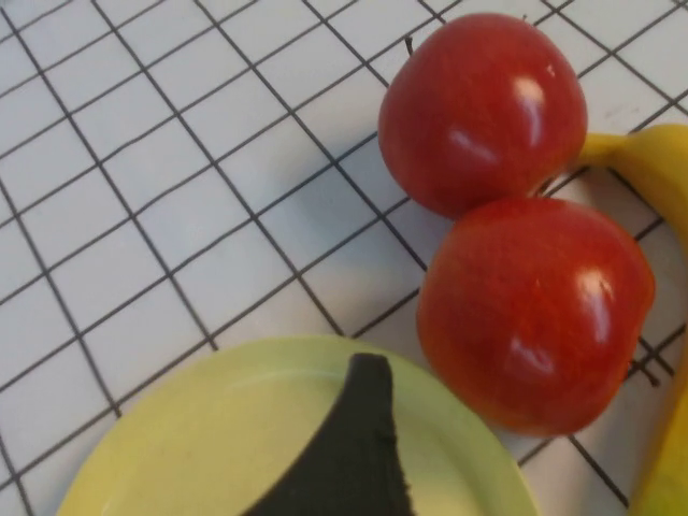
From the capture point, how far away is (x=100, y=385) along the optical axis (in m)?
0.29

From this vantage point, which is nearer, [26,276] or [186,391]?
[186,391]

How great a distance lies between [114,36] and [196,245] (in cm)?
15.2

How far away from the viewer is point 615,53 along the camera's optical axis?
1.048 ft

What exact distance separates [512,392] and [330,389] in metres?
0.09

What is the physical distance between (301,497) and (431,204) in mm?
210

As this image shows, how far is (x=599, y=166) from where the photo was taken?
293mm

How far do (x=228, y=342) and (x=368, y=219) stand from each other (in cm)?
8.5

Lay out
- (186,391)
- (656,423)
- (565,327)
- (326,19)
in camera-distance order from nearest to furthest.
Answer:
(565,327) → (656,423) → (186,391) → (326,19)

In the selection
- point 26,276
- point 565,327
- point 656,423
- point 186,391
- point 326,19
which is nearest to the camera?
point 565,327

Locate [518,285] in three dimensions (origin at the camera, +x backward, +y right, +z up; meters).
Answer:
(-0.201, 0.055, -0.006)

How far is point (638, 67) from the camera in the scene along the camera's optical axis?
12.35 inches

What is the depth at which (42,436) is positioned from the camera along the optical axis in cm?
28.5

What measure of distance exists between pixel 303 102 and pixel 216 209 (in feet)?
0.24

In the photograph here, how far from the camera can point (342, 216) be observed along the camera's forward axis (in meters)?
0.31

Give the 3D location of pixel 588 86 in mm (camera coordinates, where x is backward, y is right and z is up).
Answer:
(-314, 119, 87)

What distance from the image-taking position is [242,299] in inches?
11.67

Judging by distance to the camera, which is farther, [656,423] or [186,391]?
[186,391]

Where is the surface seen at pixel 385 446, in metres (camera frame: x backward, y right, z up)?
(-0.072, 0.005, -0.020)

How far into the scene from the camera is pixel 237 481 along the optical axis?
0.858 feet

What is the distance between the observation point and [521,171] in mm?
233

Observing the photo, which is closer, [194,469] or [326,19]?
[194,469]

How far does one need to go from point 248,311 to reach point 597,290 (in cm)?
15.2
